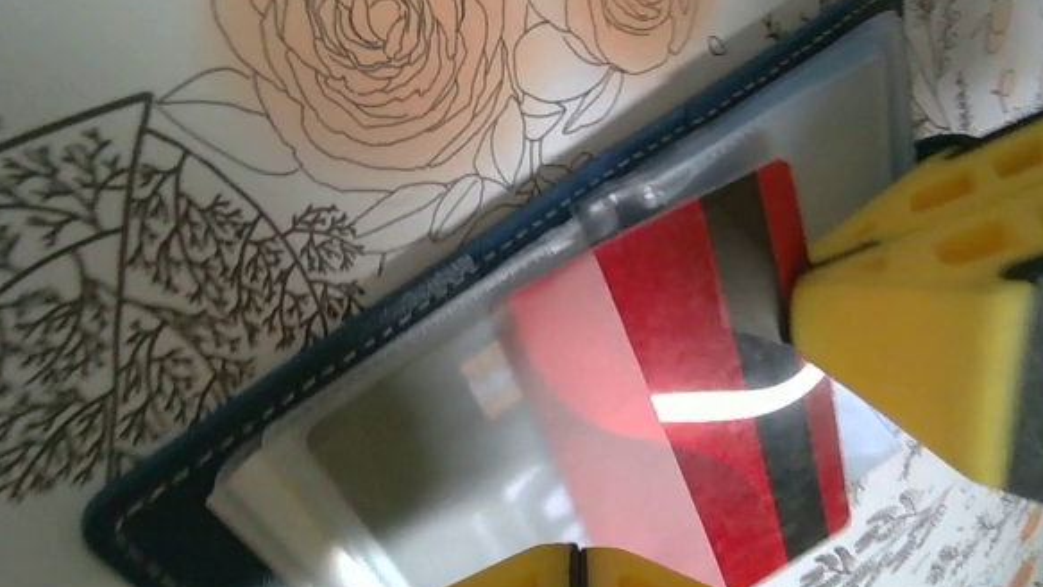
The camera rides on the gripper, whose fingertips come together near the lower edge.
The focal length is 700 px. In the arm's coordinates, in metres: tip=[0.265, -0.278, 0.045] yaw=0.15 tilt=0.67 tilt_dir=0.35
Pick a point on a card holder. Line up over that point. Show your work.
Card holder: at (151, 527)
Going straight down, the gripper lands at: (492, 511)
Offset right in the image ≈ -0.045 m
Offset up in the image ≈ 0.013 m (measured in the arm's xy plane; from this camera angle, the point appears below the landing spot)
Image right, in the arm's axes = (cos(yaw), sin(yaw)) = (cos(0.15), sin(0.15)) = (0.989, 0.149)
Image up, in the arm's axes = (-sin(yaw), cos(yaw)) = (-0.149, 0.989)
Move = offset right · image right + offset up · image up = -0.045 · (0.989, 0.149) + 0.013 · (-0.149, 0.989) = (-0.046, 0.006) m
New position = tip + move = (0.265, -0.278) + (-0.046, 0.006) = (0.219, -0.272) m
Distance to move = √((-0.046)² + 0.006²) = 0.046 m
Lined up before moving (within 0.02 m)? 0.046 ≥ 0.02, so no
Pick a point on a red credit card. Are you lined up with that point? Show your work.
Red credit card: at (668, 324)
Going straight down, the gripper lands at: (492, 511)
Offset right in the image ≈ 0.031 m
Offset up in the image ≈ 0.027 m
Image right, in the arm's axes = (cos(yaw), sin(yaw)) = (cos(0.15), sin(0.15)) = (0.989, 0.149)
Image up, in the arm's axes = (-sin(yaw), cos(yaw)) = (-0.149, 0.989)
Move = offset right · image right + offset up · image up = 0.031 · (0.989, 0.149) + 0.027 · (-0.149, 0.989) = (0.027, 0.031) m
New position = tip + move = (0.265, -0.278) + (0.027, 0.031) = (0.292, -0.247) m
Distance to move = √(0.027² + 0.031²) = 0.041 m
Lined up (within 0.02 m)? 0.041 ≥ 0.02, so no
